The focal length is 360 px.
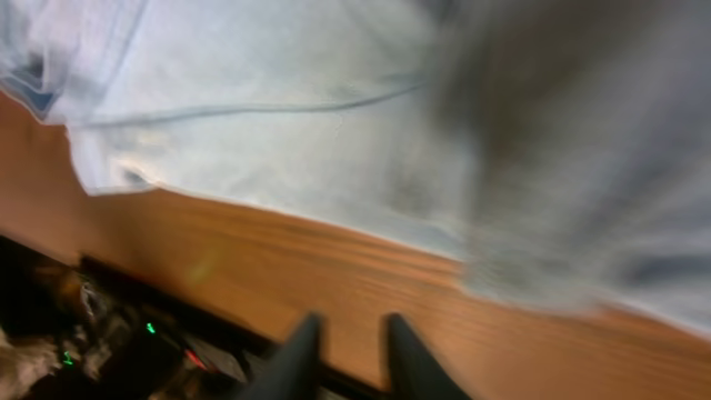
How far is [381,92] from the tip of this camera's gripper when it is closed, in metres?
0.074

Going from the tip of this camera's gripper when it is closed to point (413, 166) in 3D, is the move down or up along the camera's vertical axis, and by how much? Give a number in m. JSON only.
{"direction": "up", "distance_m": 0.047}

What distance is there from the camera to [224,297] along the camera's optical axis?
32.7 cm

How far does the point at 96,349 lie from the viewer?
0.350m

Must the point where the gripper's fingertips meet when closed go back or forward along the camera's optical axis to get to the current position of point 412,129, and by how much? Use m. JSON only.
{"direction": "forward", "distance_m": 0.033}

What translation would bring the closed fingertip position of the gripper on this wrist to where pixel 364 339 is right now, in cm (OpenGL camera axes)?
(1.0, -6.9, -16.9)

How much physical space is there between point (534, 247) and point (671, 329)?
2.57 inches

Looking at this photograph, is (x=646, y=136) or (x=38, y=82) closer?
(x=646, y=136)

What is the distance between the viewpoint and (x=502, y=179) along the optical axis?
130mm

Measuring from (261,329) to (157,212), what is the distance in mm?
145

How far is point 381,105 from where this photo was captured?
12.5 cm

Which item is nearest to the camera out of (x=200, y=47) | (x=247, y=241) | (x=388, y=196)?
(x=200, y=47)

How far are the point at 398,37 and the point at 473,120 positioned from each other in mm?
38

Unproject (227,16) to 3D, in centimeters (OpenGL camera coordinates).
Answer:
(-3.9, 5.7, -11.2)

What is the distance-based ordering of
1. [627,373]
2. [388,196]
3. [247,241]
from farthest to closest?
[247,241] → [627,373] → [388,196]

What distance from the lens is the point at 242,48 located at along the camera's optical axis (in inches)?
4.65

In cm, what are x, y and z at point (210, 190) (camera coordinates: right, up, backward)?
(-7.8, 0.4, -19.8)

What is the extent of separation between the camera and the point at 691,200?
110mm

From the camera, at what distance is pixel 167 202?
10.13 inches

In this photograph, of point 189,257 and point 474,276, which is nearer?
point 474,276

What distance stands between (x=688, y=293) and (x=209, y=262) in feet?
0.951

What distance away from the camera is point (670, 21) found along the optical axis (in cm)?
8.6

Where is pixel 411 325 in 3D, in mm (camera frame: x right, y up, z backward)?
(37, -79, -224)

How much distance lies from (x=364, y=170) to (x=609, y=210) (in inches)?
3.48

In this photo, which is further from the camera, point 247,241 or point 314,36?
point 247,241

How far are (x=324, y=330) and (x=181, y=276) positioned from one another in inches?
6.11

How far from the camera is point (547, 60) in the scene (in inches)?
3.91
